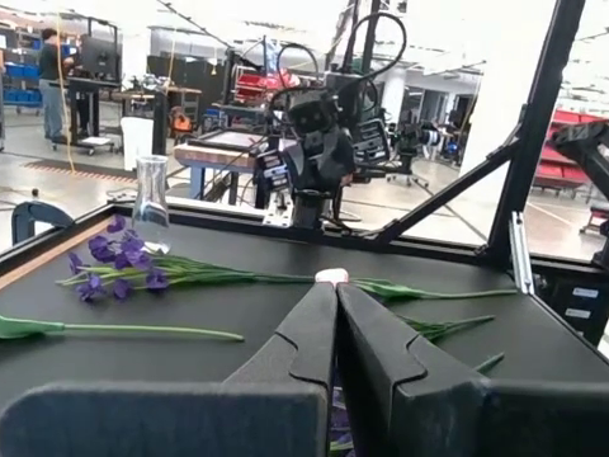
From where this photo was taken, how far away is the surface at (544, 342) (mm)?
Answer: 519 mm, roughly.
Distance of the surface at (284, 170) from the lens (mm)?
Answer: It's about 567 mm away.
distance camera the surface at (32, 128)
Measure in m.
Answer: I'd estimate 5.599 m.
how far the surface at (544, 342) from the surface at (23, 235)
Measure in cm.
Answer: approx 76.7 cm
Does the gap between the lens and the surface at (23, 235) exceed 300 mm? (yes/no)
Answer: Yes.
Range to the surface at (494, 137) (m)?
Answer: The depth is 4.315 m.
